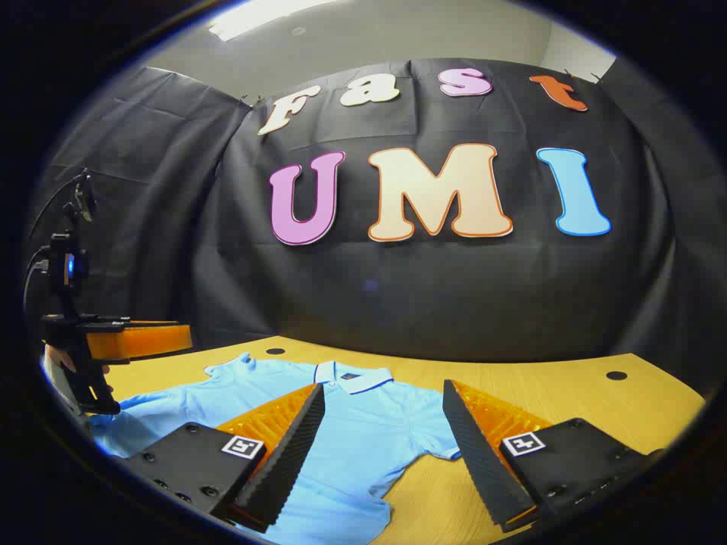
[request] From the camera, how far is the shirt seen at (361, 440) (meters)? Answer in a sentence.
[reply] Along the camera's viewing axis, the shirt seen at (361, 440) is 0.246 m out.
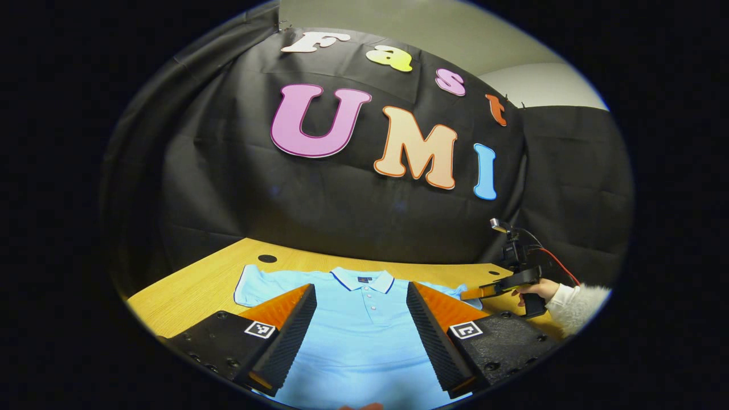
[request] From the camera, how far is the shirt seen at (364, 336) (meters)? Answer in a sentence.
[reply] Along the camera's viewing axis, the shirt seen at (364, 336) is 0.199 m out.
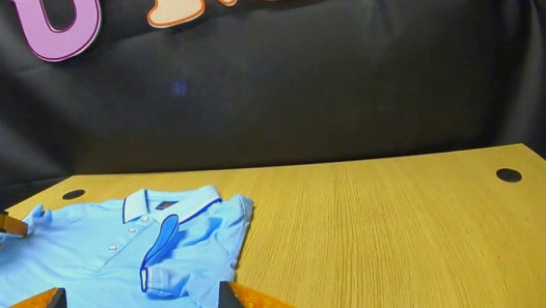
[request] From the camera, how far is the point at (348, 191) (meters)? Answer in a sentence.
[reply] Along the camera's viewing axis, the point at (348, 191) is 0.484 m out.
